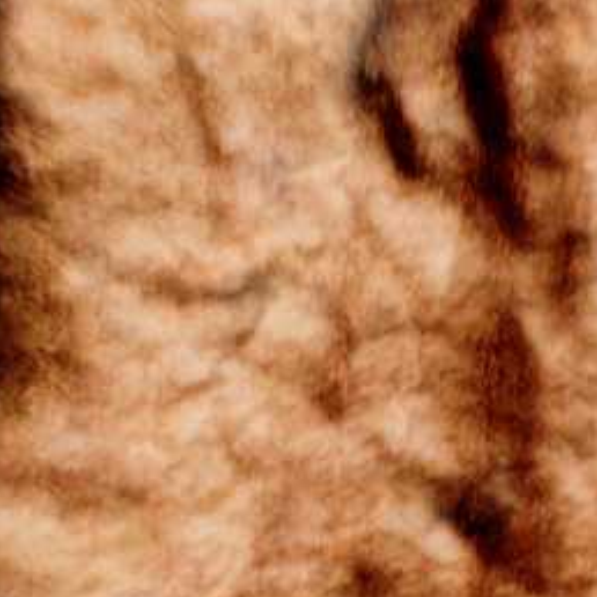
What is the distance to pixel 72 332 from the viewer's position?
94.8 inches

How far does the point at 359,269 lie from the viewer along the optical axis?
2.77m

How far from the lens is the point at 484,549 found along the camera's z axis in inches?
131

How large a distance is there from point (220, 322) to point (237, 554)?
97cm

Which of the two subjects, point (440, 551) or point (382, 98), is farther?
point (440, 551)

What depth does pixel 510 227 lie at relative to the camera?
2957 millimetres

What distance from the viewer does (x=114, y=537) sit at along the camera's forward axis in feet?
8.77

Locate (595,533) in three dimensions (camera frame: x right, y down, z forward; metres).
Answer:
(1.47, 1.17, 3.44)

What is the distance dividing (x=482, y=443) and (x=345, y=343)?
0.86 meters

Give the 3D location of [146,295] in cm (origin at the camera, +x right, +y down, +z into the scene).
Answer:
(-47, 0, 247)

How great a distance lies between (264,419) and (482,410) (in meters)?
0.99

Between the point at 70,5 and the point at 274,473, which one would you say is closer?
the point at 70,5

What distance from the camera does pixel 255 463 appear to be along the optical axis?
282 cm

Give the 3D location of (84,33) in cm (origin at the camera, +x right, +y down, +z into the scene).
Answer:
(-58, -73, 222)

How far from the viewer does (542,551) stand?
3.40 metres

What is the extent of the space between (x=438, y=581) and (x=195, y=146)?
2227 millimetres

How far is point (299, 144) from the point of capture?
8.36ft

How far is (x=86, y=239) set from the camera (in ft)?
7.72

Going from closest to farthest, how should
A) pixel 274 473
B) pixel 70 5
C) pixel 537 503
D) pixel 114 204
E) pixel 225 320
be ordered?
1. pixel 70 5
2. pixel 114 204
3. pixel 225 320
4. pixel 274 473
5. pixel 537 503

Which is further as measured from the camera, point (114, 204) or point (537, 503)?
point (537, 503)

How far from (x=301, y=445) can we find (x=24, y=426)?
0.99 meters

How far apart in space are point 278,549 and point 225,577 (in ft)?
0.76

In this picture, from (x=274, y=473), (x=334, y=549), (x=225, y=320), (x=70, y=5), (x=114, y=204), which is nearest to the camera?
(x=70, y=5)
